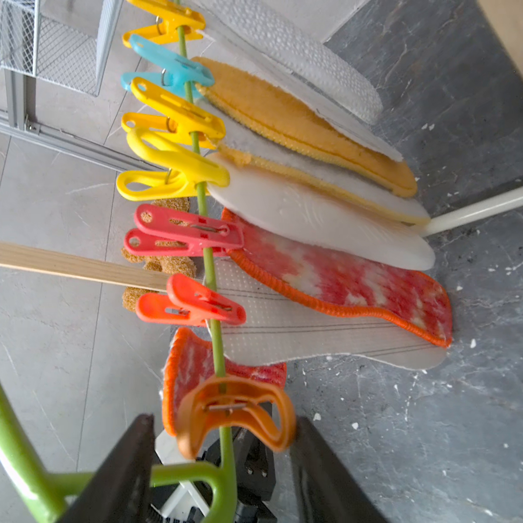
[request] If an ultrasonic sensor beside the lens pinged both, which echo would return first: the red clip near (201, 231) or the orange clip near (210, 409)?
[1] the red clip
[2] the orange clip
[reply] [2] the orange clip
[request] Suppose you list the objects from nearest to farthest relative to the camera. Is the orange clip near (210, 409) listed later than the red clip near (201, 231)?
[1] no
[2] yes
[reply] [1] no
